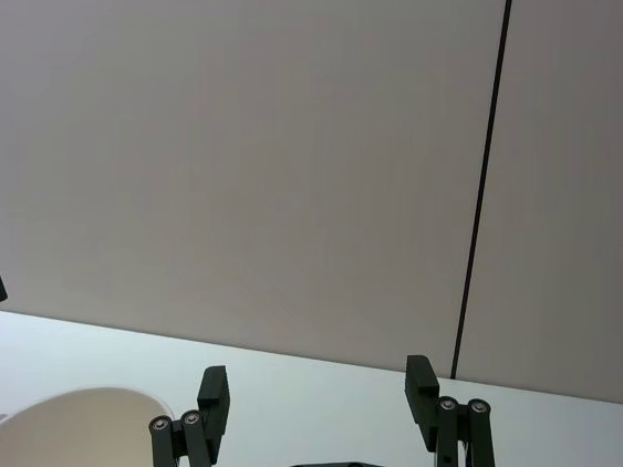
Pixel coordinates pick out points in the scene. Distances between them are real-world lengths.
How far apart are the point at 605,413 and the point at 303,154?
35.5 cm

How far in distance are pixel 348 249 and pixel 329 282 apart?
1.60 inches

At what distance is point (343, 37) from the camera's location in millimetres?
349

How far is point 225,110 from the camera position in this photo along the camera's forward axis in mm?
391

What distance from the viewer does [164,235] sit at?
0.45m

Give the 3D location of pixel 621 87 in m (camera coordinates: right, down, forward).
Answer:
(0.223, -0.105, 0.316)

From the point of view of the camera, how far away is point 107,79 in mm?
408

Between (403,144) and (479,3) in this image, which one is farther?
(403,144)

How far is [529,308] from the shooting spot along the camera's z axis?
386 millimetres

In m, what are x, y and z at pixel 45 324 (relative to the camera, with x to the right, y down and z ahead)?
(-0.320, 0.110, 0.514)

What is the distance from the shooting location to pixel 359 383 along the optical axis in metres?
0.42

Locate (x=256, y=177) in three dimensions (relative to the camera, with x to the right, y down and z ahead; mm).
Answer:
(-52, -52, 406)

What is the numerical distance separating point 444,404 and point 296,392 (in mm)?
297

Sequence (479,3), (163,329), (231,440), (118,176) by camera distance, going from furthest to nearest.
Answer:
(163,329) > (118,176) > (231,440) > (479,3)

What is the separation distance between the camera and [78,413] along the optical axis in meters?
0.23

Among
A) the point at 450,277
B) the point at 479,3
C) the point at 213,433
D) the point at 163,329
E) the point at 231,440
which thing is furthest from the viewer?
the point at 163,329

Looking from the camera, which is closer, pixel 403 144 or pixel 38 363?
pixel 403 144

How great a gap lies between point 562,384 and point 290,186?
31.3 centimetres

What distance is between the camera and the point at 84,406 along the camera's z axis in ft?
0.74

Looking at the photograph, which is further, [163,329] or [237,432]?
[163,329]

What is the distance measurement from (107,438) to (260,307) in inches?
9.17

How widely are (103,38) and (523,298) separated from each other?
444mm

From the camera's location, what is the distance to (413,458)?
0.34 m
